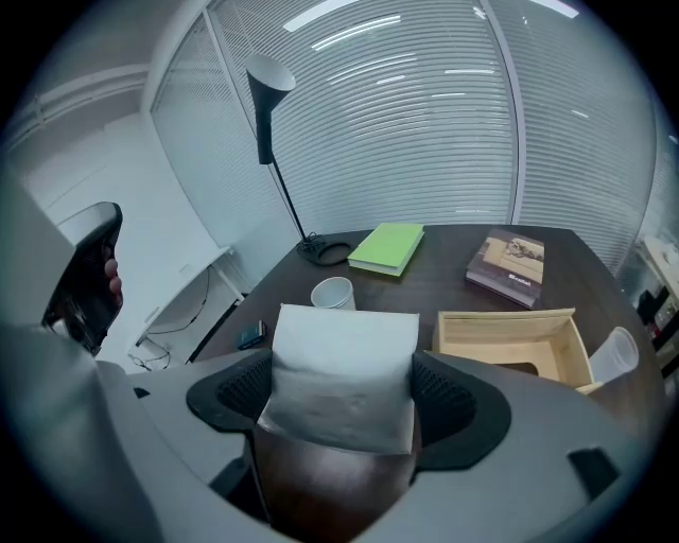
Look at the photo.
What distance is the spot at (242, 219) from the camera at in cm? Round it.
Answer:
99
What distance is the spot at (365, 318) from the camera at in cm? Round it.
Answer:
9
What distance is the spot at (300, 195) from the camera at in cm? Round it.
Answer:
75
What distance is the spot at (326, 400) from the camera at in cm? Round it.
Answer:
7
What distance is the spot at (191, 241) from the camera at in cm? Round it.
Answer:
114
